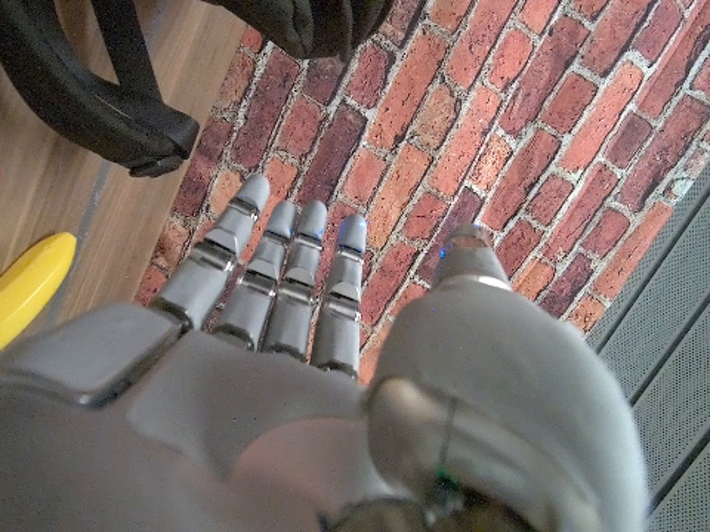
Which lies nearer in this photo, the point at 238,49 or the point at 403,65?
the point at 238,49

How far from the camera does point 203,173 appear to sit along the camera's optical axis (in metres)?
0.571

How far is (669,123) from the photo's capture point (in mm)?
688

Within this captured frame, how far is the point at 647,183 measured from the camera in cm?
70.9

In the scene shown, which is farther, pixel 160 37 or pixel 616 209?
pixel 616 209

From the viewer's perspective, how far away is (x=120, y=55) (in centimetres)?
21.4

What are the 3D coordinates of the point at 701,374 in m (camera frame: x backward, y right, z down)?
(-1.157, 1.062, 0.316)

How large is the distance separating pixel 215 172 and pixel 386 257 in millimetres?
361

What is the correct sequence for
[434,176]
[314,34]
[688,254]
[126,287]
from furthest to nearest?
1. [688,254]
2. [434,176]
3. [126,287]
4. [314,34]

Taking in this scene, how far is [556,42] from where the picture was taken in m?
0.628

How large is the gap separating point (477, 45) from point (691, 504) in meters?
1.309

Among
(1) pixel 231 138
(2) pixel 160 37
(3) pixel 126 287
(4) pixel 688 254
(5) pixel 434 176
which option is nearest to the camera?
(2) pixel 160 37

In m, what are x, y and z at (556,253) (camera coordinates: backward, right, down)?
(-0.723, 0.401, -0.021)

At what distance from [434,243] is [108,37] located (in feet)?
1.902

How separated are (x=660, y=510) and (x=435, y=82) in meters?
1.338

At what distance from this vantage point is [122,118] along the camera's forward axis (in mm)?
190

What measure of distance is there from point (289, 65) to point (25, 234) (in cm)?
45.6

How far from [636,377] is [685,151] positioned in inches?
35.56

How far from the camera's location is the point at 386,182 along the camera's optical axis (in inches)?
25.05

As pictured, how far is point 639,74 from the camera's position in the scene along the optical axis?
658 mm

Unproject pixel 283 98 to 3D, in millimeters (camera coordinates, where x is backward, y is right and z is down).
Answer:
(-568, -127, -268)

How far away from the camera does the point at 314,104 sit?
582 millimetres

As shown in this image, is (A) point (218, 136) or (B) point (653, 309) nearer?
(A) point (218, 136)
